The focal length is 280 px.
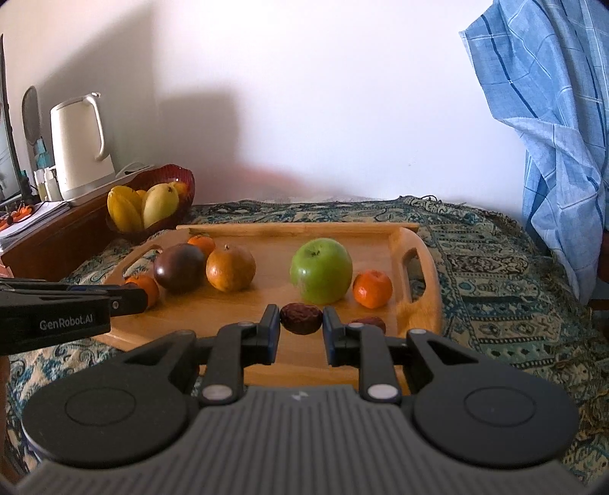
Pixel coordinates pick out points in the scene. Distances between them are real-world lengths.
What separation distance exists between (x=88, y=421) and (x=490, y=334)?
0.919ft

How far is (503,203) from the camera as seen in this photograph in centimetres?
55.9

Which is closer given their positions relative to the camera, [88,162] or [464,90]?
[464,90]

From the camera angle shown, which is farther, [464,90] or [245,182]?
[245,182]

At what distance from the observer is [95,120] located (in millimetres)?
498

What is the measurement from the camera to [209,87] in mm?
624

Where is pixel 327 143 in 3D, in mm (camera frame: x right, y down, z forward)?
(60, -228, 627)

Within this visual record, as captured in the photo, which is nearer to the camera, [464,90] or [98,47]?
[464,90]

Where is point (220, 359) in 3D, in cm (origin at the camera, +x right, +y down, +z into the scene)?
(-2.2, 3.2, 7.1)

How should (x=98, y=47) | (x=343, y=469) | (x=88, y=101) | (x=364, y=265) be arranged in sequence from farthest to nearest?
(x=98, y=47)
(x=88, y=101)
(x=364, y=265)
(x=343, y=469)

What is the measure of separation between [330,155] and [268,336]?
59.4cm

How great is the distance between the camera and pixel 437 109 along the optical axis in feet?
1.71

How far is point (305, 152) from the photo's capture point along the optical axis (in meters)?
0.65

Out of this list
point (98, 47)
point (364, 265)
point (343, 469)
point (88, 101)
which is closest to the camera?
point (343, 469)

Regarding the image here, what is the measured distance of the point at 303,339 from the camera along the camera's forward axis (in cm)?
23.0

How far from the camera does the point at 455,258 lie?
1.078 ft

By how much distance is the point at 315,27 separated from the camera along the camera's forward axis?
1.660ft

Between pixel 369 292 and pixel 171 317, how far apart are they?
0.657 feet

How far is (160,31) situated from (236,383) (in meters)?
0.90

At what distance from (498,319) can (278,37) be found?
0.68 meters

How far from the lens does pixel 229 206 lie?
63.0 centimetres

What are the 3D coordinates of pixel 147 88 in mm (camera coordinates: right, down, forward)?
(-452, -452, 655)

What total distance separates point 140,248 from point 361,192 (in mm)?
492
